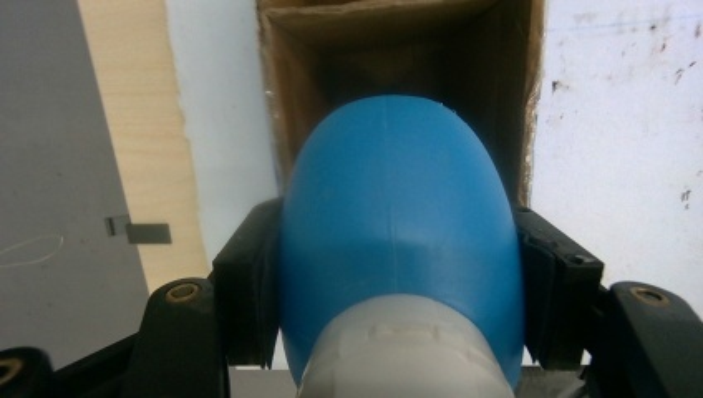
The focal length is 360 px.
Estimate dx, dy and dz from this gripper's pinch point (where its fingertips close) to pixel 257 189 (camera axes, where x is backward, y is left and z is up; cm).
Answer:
(-20.7, 9.3, 1.4)

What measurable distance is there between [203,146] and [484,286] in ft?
0.97

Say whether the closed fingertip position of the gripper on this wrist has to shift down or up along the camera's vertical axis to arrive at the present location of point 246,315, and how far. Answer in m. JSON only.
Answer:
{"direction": "down", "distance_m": 0.017}

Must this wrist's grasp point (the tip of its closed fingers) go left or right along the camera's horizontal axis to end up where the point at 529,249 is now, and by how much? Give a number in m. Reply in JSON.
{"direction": "right", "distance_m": 0.030}

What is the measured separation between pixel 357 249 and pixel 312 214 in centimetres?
1.3

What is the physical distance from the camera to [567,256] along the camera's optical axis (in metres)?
0.07

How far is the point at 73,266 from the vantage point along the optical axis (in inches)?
41.12

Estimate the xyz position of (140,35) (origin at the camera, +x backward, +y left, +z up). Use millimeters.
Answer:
(-297, 175, 136)

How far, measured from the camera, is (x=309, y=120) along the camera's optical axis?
191 mm

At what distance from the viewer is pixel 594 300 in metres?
0.07

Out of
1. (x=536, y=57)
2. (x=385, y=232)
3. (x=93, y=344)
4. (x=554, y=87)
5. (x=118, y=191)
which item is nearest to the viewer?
(x=385, y=232)

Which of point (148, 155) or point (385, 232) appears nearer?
point (385, 232)

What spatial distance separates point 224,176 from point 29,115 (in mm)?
983

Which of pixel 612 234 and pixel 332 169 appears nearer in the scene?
pixel 332 169

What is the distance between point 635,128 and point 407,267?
31.1cm

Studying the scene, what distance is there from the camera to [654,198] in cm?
29.5

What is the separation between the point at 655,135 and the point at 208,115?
366mm

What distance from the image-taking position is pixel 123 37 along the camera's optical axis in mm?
299

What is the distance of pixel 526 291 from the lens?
81 mm

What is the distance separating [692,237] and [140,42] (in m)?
0.49

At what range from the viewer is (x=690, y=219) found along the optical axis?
0.30 meters

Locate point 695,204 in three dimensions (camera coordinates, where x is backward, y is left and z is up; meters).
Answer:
(-0.294, -0.285, -0.005)

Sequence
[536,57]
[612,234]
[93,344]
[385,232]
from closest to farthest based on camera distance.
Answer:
[385,232], [536,57], [612,234], [93,344]

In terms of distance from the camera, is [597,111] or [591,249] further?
[591,249]

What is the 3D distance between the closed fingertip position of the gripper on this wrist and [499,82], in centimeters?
8.8

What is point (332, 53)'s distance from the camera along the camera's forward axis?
0.867 ft

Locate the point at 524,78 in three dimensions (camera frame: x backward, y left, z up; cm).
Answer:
(-13.0, -6.4, 4.4)
